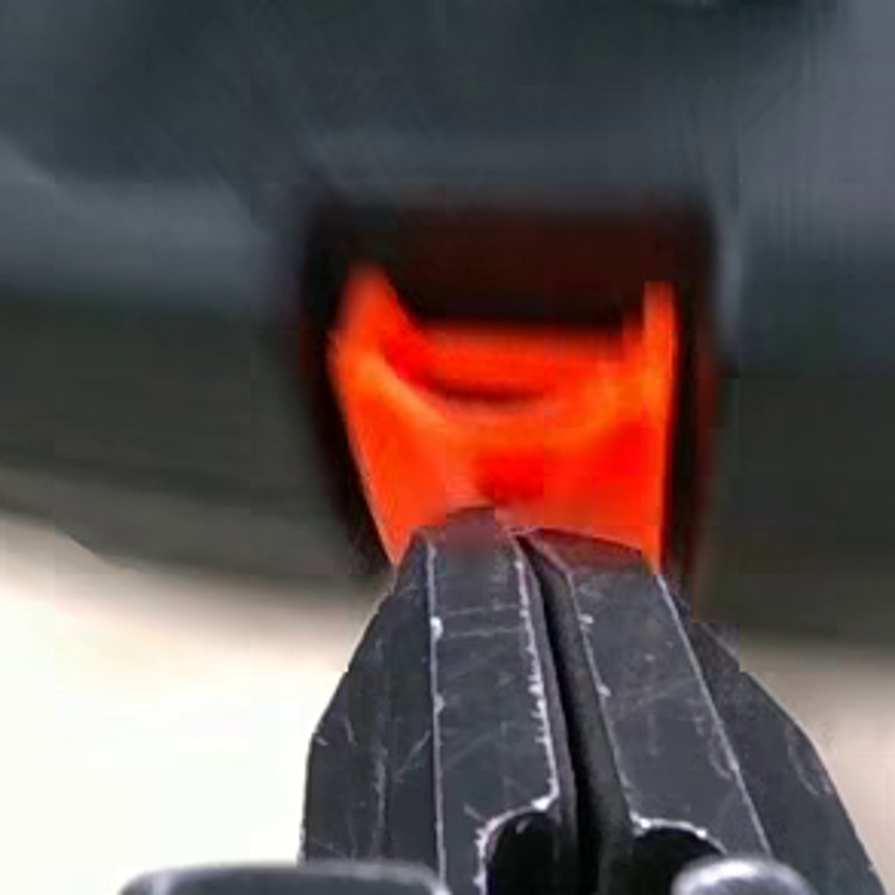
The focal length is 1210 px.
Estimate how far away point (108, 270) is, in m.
0.10
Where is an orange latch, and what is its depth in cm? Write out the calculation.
Pixel: (508, 401)
Edge pixels: (340, 413), (673, 427)
Size in pixels = √((673 − 340)² + (427 − 413)²) = 333 px
True size ≈ 2.9 cm
Depth = focal length × true size ÷ size in pixels = 1210 × 2.9 ÷ 333 = 10.5 cm
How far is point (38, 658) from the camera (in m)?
0.15
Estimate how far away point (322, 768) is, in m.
0.07
